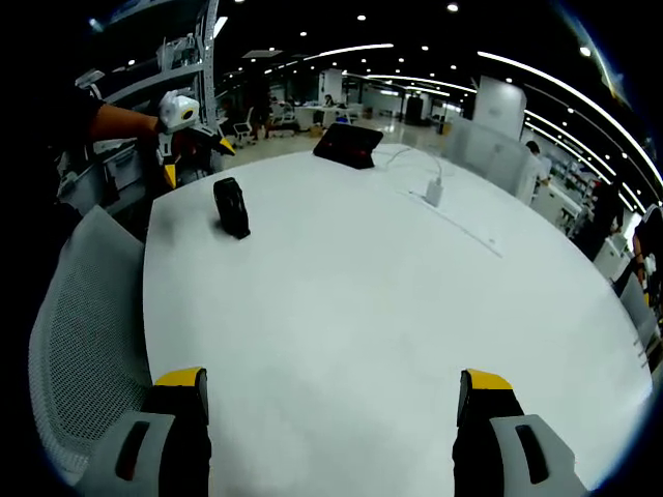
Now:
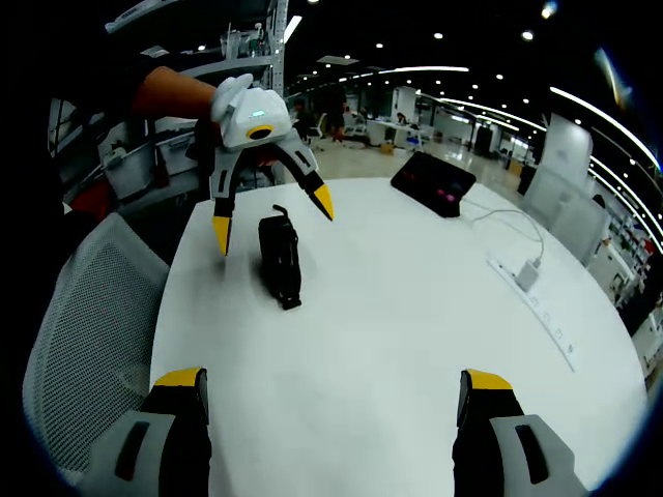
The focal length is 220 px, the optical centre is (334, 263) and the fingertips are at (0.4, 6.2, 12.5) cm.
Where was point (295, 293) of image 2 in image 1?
[245, 228]
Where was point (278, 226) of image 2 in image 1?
[227, 182]
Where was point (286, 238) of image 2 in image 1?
[234, 189]
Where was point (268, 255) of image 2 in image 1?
[223, 205]
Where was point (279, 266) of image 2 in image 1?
[232, 210]
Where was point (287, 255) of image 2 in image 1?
[236, 199]
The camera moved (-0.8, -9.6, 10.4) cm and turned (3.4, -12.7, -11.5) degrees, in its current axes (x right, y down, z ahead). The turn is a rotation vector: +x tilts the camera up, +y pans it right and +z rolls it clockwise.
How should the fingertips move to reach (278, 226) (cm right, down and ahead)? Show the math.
Match in image 1: (227, 182)
Lens distortion: too large to triangulate
Depth by eye ≈ 25.6 cm
Right of the camera ≈ -6.7 cm
Down from the camera ≈ -4.5 cm
From the fingertips = (right, down, depth) − fingertips = (-6.7, -4.5, 25.6) − (0.4, 6.2, 12.5) = (-7.1, -10.7, 13.1) cm
Between the fingers? no
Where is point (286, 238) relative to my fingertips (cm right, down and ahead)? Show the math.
Match in image 1: (234, 189)
Lens distortion: too large to triangulate
Depth by eye ≈ 25.8 cm
Right of the camera = (x − centre x) × depth ÷ focal length = (286 − 334) × 25.8 ÷ 220 = -5.6 cm
Down from the camera = (y − centre y) × depth ÷ focal length = (238 − 263) × 25.8 ÷ 220 = -2.9 cm
From the fingertips = (right, down, depth) − fingertips = (-5.6, -2.9, 25.8) − (0.4, 6.2, 12.5) = (-6.0, -9.1, 13.3) cm
Between the fingers? no
